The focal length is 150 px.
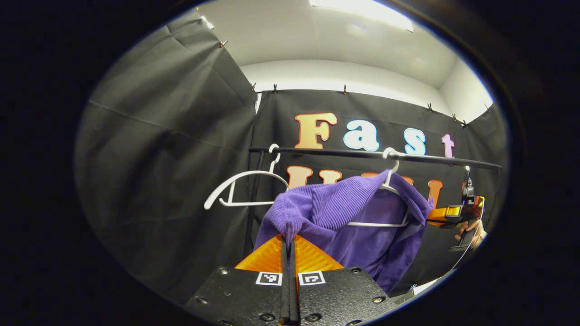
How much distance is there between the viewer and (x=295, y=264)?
0.078 m

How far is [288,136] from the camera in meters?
0.871

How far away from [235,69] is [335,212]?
945 mm

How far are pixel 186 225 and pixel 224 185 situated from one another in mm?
458

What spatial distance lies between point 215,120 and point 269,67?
79.55 inches

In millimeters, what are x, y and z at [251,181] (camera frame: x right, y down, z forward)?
(-240, 112, 880)

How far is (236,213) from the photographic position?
0.767 meters

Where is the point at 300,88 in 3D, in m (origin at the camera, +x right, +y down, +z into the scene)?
(0.079, -0.678, 0.967)

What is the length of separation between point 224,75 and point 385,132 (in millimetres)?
1002

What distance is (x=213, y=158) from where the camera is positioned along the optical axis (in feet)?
1.972

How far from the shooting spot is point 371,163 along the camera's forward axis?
2.367ft

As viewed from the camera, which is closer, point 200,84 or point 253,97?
point 200,84

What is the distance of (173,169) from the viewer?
39.3 centimetres

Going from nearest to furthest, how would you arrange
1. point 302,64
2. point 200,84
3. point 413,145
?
point 200,84, point 413,145, point 302,64

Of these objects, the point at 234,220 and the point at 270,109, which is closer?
the point at 234,220

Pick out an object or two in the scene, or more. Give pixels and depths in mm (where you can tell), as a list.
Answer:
- purple ribbed garment (358, 217)
- black rail (345, 153): 307 mm
- empty white hanger (244, 186)

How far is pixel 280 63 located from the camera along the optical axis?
182.9cm

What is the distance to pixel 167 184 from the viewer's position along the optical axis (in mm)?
371
